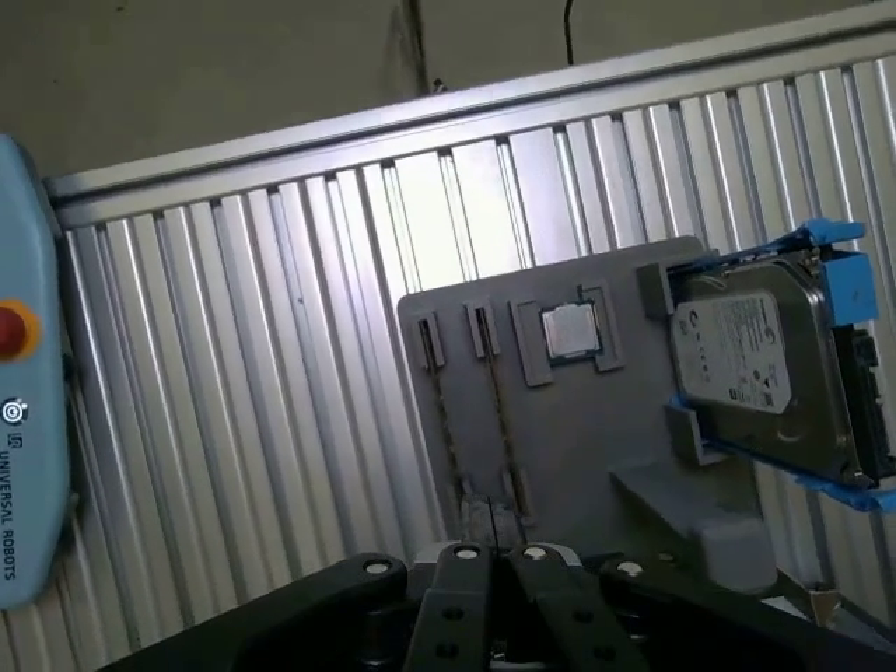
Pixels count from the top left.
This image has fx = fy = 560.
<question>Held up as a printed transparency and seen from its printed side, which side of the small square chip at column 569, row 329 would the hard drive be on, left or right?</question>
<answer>Right.</answer>
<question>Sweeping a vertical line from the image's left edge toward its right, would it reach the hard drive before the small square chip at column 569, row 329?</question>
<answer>No.</answer>
